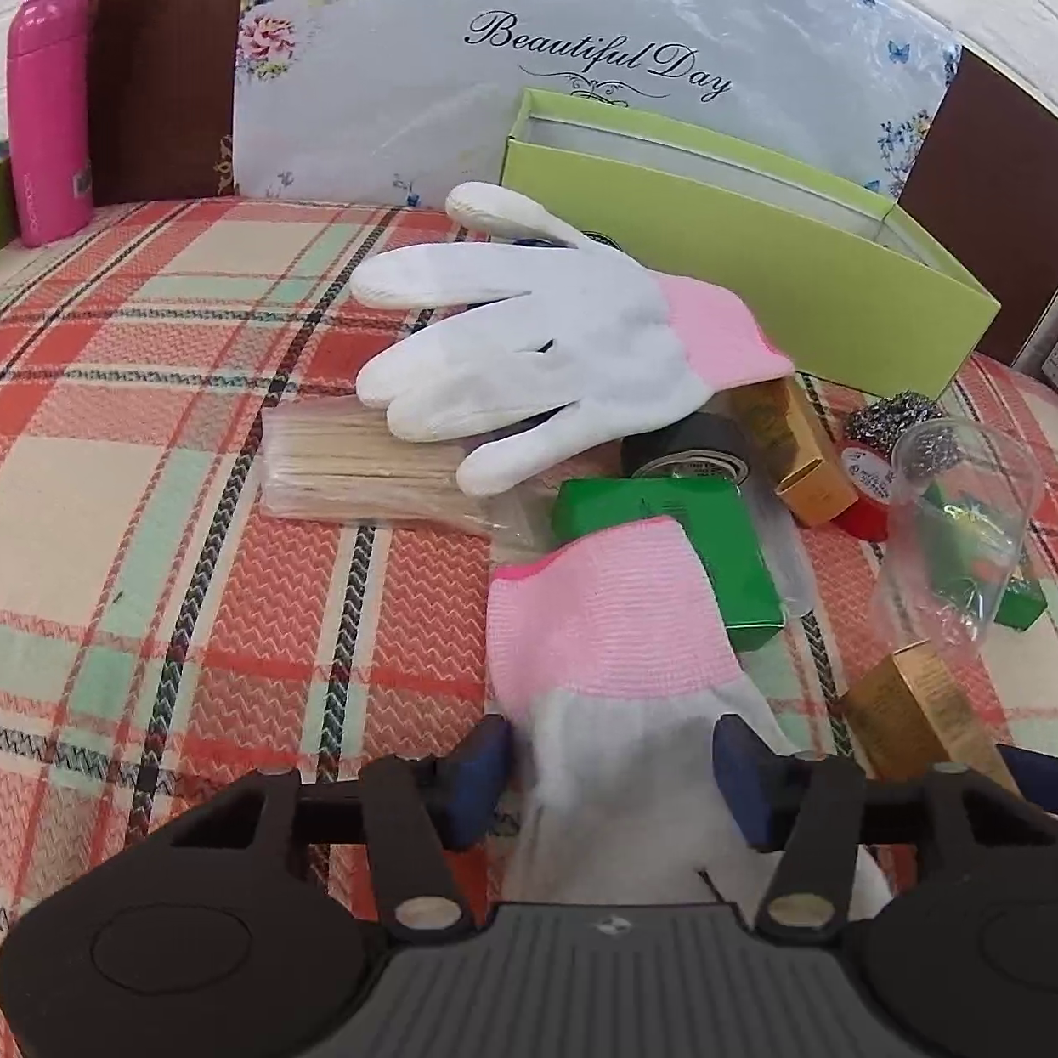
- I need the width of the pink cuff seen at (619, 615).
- 6.5 centimetres
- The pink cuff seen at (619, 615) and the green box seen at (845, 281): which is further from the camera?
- the green box
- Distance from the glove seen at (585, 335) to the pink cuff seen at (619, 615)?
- 10.1 centimetres
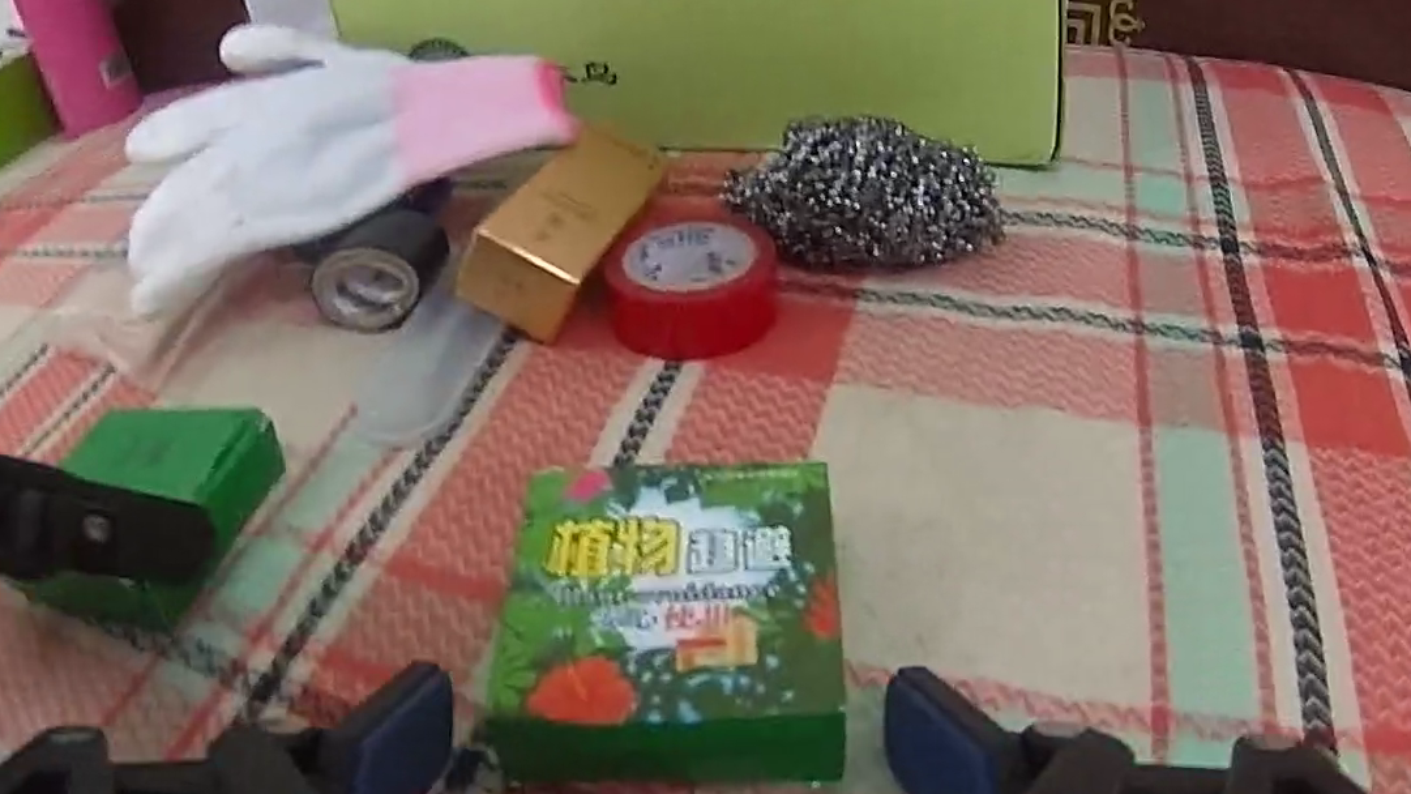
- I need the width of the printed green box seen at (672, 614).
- 6.0 centimetres
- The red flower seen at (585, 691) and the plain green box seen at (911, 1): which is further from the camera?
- the plain green box
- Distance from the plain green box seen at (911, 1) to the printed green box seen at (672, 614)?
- 21.7 centimetres
